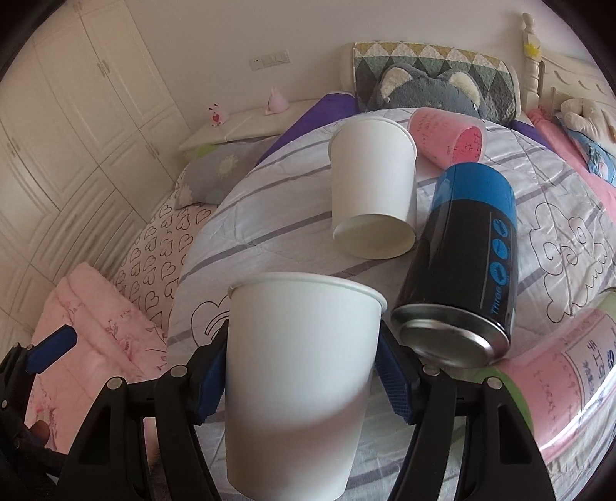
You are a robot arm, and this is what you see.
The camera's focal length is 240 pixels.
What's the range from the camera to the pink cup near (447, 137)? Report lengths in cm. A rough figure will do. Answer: 15 centimeters
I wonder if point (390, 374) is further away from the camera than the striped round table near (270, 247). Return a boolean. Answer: false
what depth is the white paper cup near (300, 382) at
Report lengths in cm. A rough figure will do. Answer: 7 centimeters
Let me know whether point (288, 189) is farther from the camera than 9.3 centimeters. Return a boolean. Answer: true
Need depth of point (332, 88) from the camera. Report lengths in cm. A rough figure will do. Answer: 94 centimeters
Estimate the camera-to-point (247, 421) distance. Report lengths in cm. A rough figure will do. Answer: 7 centimeters
